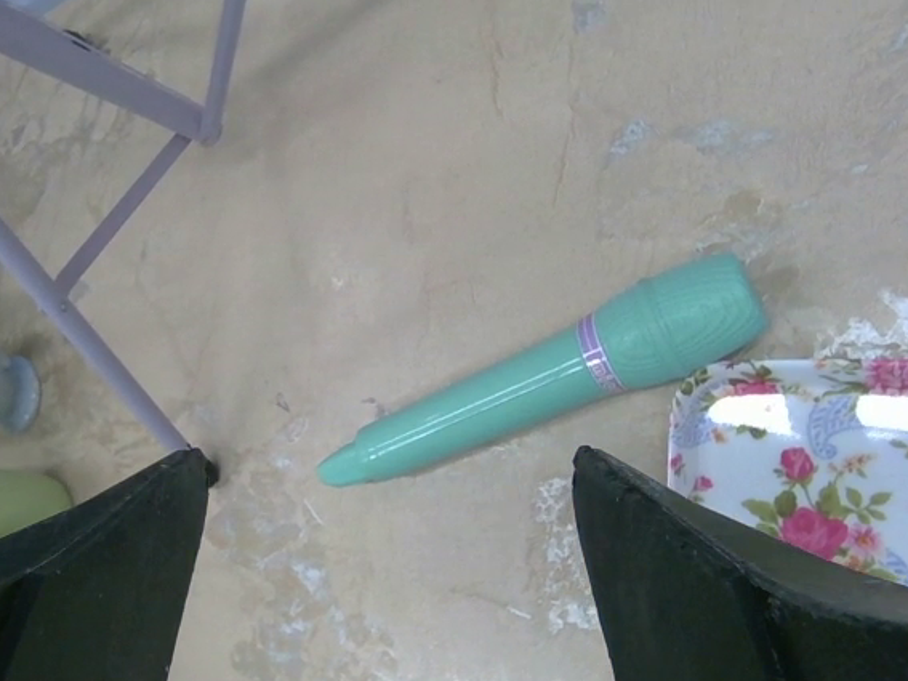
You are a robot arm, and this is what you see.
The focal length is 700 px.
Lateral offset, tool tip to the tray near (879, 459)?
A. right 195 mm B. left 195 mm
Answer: A
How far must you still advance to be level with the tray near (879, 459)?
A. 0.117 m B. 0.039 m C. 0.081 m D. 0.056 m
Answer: C
